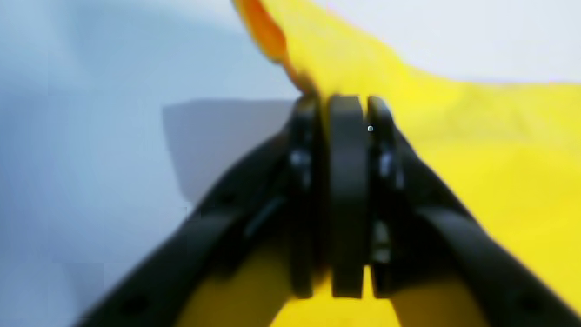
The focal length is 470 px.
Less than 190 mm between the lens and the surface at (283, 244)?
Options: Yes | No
Yes
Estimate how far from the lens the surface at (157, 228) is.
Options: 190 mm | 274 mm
190 mm
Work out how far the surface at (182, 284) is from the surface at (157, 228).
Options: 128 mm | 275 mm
128 mm
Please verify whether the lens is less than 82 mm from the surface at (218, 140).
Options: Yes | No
No
